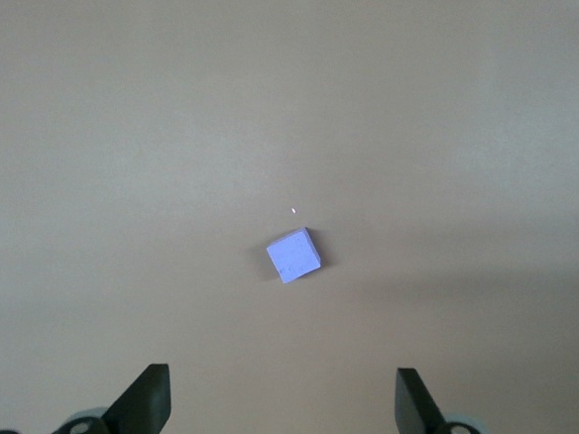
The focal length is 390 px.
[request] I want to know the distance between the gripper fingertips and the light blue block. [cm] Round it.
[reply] Approximately 41 centimeters.
